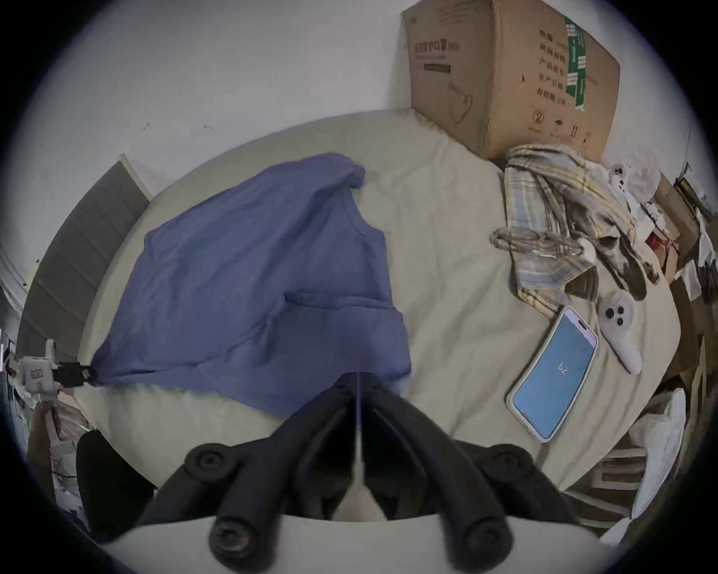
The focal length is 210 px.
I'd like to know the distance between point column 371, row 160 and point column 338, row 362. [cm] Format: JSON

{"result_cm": 40.7}

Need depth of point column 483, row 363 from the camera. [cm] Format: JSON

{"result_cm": 17.8}

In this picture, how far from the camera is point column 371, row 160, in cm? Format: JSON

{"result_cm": 40.4}

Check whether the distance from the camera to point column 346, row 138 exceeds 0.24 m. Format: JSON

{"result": true}

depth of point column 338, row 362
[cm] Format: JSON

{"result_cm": 18.9}

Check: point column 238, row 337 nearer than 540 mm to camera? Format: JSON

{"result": true}

